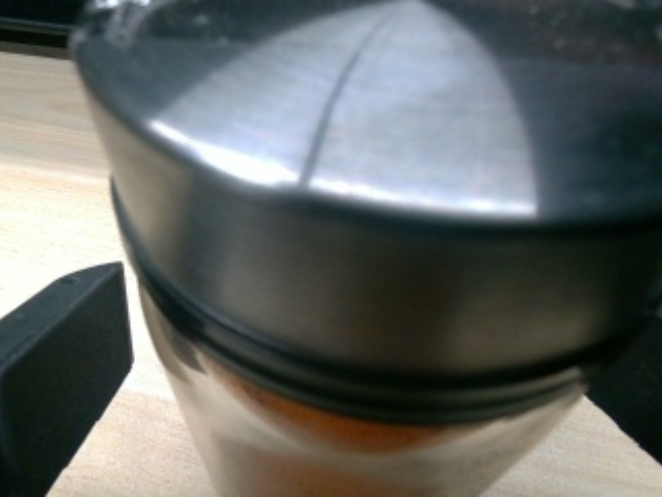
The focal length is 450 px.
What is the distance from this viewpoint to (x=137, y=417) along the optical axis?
7.34 inches

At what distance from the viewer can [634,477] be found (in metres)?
0.184

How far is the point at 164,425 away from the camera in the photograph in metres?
0.185

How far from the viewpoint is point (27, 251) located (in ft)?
0.773

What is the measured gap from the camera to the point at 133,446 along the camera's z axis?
179 mm

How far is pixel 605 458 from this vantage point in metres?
0.188

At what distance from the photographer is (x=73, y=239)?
0.244m
